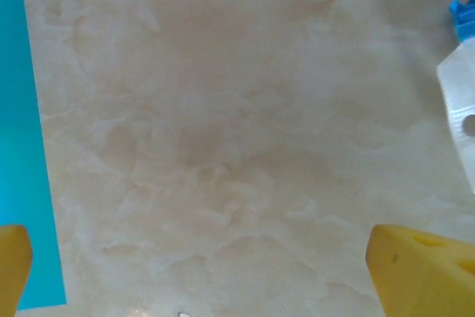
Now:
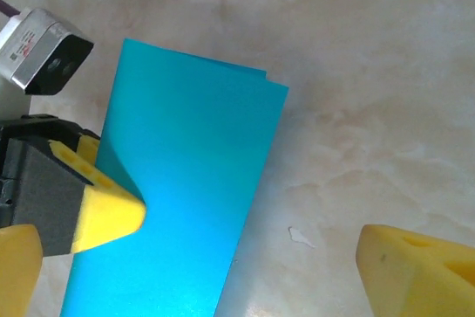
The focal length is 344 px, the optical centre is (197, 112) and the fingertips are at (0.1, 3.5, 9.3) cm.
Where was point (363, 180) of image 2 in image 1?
[254, 247]
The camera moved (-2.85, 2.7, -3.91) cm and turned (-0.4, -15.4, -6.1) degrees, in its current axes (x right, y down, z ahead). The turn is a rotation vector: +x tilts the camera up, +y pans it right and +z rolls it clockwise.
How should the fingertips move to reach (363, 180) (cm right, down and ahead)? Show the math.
Match in image 1: (254, 247)
Lens distortion: small
Without the rotation = (254, 247) rotated by (0.4, 15.4, 6.1) degrees = (339, 266)
Shift in y = 266 - 180 = 86 px
Pixels from centre = 266 - 112 = 154 px
Depth = (focal length * move down - pixels from centre * move ahead) / shift = (344 * 2.7 - 154 * (-3.91)) / 86 = (928.8 - (-602.14)) / 86 = 1530.94 / 86 = 17.8 cm
Right of the camera = (x - centre x) * depth / focal length = (363 - 197) * 17.8 / 344 = 8.6 cm
Down from the camera = (y - centre y) * depth / focal length = (180 - 112) * 17.8 / 344 = 3.5 cm
Offset = (right, down, depth) - fingertips = (8.6, 3.5, 17.8) - (0.1, 3.5, 9.3) = (8.5, 0.0, 8.5) cm
Would the fingertips close on that exact spot? no
